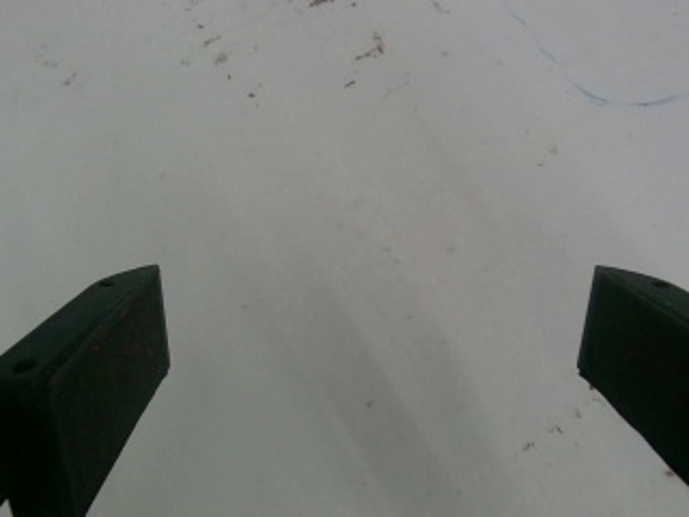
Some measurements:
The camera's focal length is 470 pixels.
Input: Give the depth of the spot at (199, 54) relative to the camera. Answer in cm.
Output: Roughly 20.1 centimetres from the viewpoint.
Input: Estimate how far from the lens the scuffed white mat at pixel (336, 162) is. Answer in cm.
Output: I'd estimate 19.0 centimetres.
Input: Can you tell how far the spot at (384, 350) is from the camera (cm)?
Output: The spot at (384, 350) sits about 17.5 centimetres away.
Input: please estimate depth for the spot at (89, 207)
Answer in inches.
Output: About 7.4 inches.
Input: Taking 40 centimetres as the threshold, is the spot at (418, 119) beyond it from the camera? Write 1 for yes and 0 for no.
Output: 0
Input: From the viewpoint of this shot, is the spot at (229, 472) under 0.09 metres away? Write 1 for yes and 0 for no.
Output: 0
